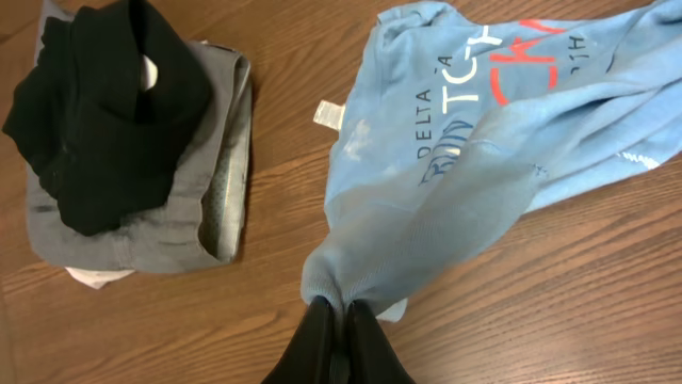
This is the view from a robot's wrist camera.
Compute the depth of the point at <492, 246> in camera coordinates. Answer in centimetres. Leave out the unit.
33.6
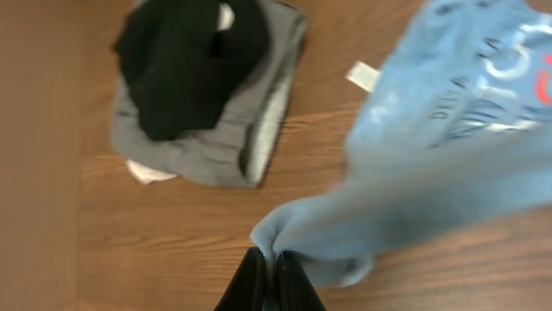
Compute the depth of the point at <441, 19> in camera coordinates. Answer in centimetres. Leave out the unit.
32.2
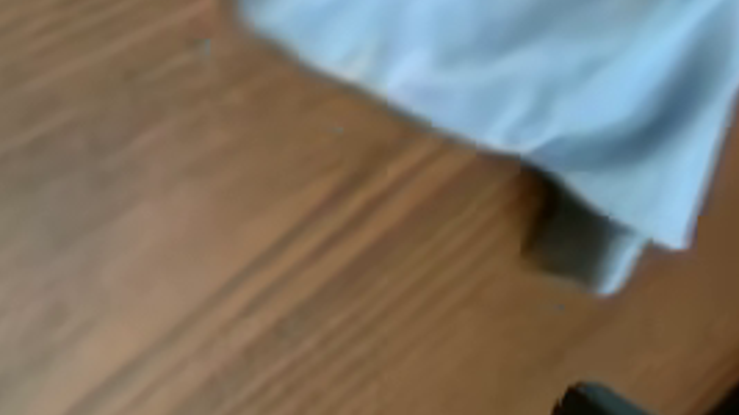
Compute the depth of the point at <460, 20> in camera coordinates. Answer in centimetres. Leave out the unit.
21.7
